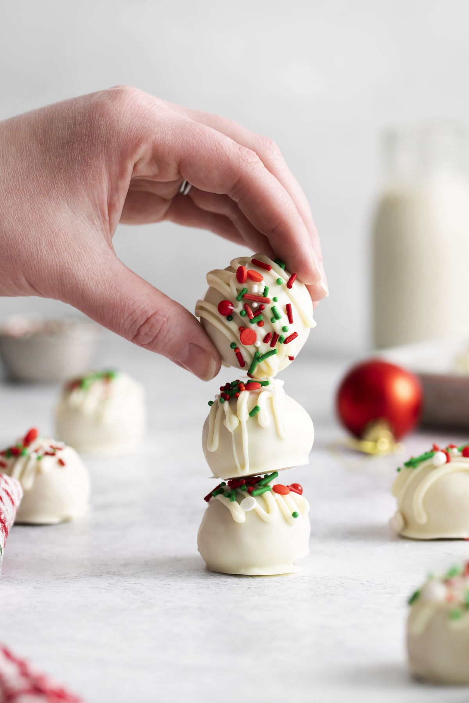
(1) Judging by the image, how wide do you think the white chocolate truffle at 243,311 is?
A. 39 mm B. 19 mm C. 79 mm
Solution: A
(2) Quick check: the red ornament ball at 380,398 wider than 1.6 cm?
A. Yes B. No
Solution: A
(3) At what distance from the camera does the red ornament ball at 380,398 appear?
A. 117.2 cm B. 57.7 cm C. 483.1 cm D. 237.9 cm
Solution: B
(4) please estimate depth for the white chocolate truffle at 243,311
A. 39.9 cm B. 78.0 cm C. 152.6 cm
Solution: A
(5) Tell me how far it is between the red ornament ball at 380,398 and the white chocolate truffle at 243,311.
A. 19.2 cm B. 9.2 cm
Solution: A
